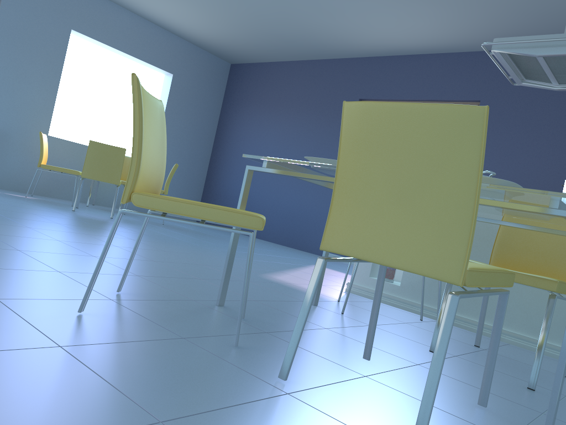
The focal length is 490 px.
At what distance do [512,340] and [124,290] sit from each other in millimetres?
1926

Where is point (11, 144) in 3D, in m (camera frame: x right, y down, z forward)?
(-3.01, -0.76, 5.44)

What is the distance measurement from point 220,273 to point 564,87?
2409 mm

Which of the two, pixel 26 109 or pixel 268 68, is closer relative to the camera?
pixel 26 109

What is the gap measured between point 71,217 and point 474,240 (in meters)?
3.12

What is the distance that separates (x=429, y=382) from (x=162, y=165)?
3.67 feet

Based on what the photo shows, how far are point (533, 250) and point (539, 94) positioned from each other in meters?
3.22

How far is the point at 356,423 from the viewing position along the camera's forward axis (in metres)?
1.04

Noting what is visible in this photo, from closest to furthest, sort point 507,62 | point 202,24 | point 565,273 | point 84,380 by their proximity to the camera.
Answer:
1. point 84,380
2. point 565,273
3. point 507,62
4. point 202,24

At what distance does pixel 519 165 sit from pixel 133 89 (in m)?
4.27

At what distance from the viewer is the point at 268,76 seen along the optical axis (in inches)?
277

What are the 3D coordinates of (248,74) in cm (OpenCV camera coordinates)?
(-52, -206, 731)

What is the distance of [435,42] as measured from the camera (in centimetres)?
513

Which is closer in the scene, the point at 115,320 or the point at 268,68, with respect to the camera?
the point at 115,320

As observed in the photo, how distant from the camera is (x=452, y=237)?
104cm

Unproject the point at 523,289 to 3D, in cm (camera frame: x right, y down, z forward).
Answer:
(124, 40, 252)

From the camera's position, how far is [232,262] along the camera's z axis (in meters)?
1.90

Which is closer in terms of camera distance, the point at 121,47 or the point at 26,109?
the point at 26,109

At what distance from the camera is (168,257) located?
2931 millimetres

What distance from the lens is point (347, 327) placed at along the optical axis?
203cm

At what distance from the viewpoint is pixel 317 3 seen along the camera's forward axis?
190 inches

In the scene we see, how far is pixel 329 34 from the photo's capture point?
5.54 metres

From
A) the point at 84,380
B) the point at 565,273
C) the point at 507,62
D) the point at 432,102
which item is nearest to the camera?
the point at 84,380
